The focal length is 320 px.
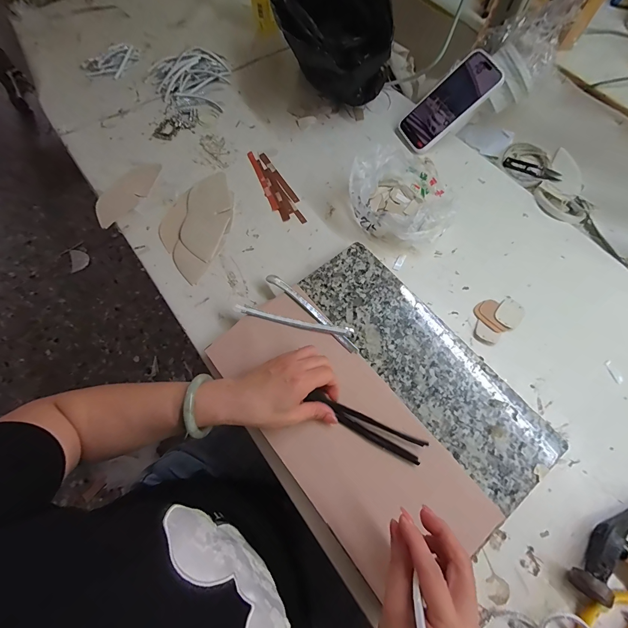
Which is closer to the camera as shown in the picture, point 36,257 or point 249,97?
point 249,97

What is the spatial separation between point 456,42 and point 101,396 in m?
0.875

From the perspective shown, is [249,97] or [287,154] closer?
[287,154]

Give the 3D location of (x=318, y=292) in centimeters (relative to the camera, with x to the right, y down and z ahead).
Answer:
(0.7, -3.1, 45.9)

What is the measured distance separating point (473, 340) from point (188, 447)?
0.475m

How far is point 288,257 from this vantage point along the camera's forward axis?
513mm

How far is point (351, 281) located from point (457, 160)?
34.4cm

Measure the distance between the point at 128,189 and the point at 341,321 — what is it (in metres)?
0.451

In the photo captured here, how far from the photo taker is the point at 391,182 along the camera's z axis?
54.8 cm

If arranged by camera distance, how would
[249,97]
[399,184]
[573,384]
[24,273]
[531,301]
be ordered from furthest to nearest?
[24,273] > [249,97] > [399,184] > [531,301] > [573,384]

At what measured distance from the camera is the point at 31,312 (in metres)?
1.248

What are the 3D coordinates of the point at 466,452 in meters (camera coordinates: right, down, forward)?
(0.182, 0.165, 0.379)

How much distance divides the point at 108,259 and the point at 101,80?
0.820 m

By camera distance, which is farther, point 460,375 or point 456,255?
point 456,255

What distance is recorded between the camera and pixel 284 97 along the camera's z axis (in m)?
0.658

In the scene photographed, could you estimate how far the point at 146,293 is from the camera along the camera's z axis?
127.6cm

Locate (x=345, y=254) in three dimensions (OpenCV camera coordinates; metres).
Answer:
(0.048, -0.091, 0.485)

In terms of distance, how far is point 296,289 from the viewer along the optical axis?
463 mm

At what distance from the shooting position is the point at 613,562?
1.093 ft

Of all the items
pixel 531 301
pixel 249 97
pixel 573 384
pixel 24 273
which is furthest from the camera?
pixel 24 273

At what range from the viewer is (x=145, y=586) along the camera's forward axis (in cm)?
24.4

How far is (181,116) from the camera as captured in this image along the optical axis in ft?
2.086

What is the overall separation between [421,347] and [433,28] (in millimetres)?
728
